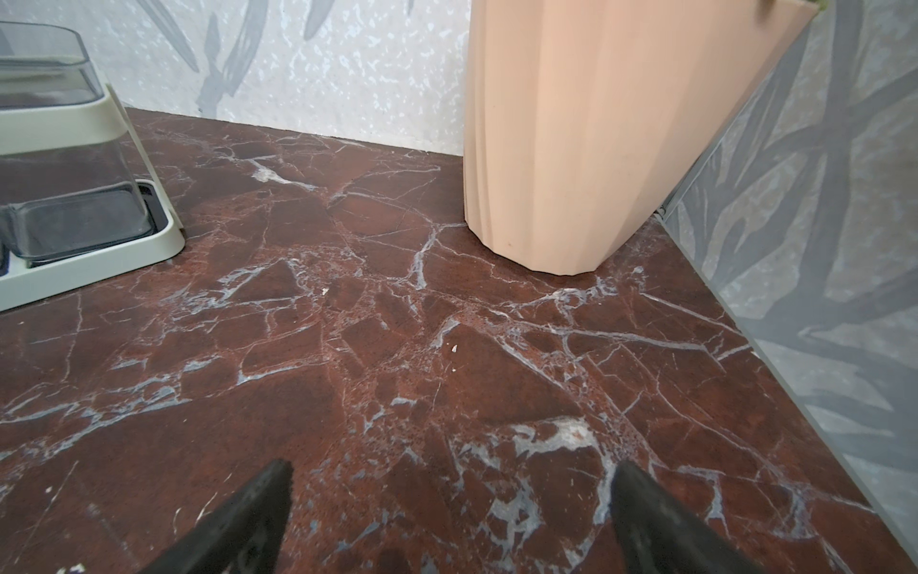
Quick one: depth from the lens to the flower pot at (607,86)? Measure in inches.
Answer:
~6.6 in
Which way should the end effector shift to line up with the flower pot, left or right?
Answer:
right
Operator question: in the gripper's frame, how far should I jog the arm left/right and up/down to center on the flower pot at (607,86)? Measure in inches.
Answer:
right by 3.2 in, then up by 4.0 in
